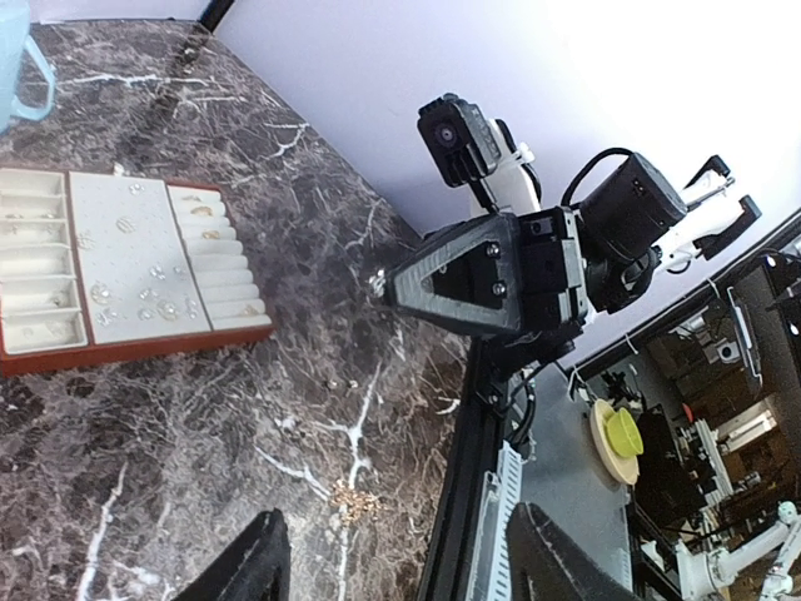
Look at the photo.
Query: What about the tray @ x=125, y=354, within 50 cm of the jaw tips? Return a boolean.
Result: true
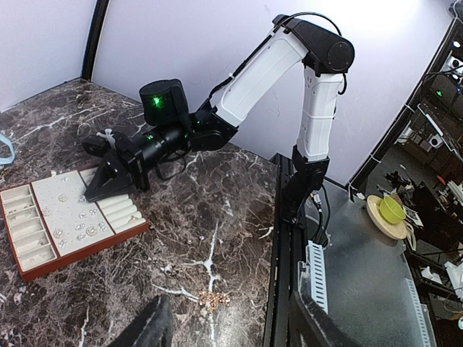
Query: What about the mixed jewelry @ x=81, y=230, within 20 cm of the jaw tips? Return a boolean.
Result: false
